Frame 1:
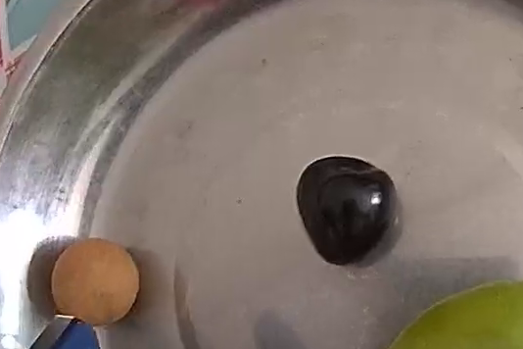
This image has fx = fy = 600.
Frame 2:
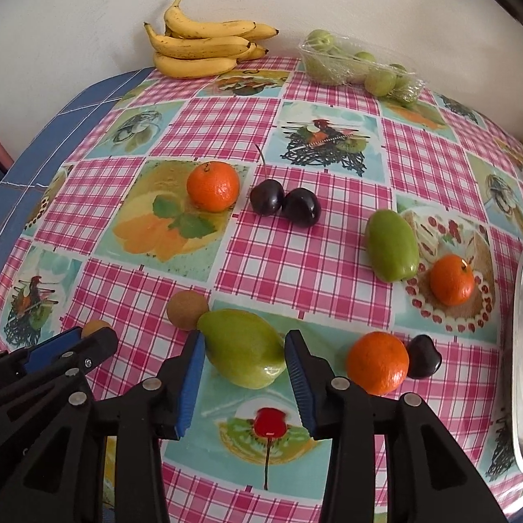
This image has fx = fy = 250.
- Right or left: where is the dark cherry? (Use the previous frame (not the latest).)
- Right
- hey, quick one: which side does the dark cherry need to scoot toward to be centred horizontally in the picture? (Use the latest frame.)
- Left
